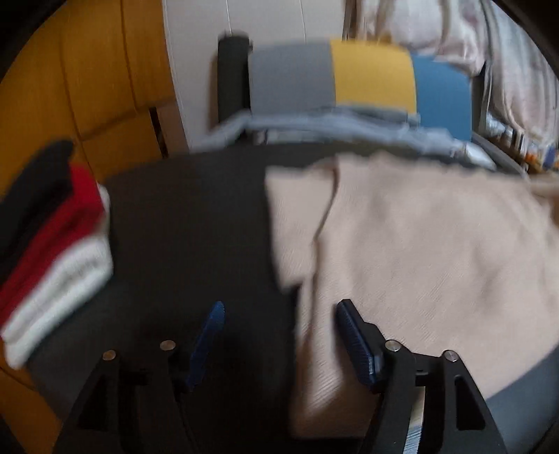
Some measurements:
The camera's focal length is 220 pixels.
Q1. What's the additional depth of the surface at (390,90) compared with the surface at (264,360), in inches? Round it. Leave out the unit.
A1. 21

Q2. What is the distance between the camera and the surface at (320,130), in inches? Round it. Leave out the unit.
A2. 26

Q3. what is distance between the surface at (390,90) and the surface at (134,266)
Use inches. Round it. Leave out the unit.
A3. 42

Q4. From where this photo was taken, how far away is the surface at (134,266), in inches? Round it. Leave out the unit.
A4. 8

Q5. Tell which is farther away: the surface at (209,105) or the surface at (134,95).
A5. surface at (209,105)

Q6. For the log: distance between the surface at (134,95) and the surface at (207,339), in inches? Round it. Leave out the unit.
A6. 46

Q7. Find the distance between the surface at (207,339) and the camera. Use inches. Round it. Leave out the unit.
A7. 4

